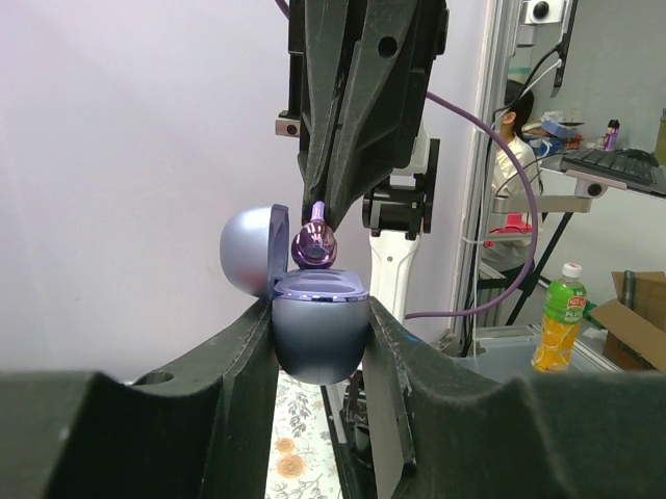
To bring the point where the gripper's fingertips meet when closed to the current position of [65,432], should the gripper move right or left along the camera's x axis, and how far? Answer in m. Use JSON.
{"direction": "left", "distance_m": 0.019}

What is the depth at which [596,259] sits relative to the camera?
2.52 m

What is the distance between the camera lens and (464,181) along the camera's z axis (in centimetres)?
77.3

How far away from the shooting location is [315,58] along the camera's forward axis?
172 mm

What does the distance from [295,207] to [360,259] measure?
0.549 ft

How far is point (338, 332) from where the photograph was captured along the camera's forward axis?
104 millimetres

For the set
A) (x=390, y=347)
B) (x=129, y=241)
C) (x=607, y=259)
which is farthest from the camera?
(x=607, y=259)

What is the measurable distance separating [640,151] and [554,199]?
242 millimetres

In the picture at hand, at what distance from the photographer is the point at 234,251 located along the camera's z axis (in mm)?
109

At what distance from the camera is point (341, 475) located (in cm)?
56.2

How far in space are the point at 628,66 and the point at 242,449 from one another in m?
3.40

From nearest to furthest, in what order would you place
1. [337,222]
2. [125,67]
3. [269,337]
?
1. [269,337]
2. [337,222]
3. [125,67]

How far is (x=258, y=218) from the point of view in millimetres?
110

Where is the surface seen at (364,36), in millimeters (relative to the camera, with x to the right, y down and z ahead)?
(17, -91, 171)

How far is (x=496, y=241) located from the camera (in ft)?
4.81

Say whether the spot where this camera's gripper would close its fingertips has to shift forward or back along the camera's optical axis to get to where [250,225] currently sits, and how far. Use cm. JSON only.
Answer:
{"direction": "back", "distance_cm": 4.1}

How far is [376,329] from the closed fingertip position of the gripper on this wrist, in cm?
4.5

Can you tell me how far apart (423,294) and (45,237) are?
70.8 cm

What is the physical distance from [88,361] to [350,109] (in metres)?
0.81

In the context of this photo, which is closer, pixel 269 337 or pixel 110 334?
pixel 269 337

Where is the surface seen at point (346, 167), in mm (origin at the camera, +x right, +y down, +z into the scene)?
(8, -34, 163)

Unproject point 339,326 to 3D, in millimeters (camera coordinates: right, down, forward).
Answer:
(4, 19, 104)

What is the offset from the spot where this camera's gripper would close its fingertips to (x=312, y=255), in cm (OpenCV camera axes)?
(-0.3, -1.7, -0.2)

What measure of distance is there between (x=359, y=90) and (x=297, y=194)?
1.881ft

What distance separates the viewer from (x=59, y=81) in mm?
623

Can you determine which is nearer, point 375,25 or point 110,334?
point 375,25

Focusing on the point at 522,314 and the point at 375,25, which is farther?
the point at 522,314
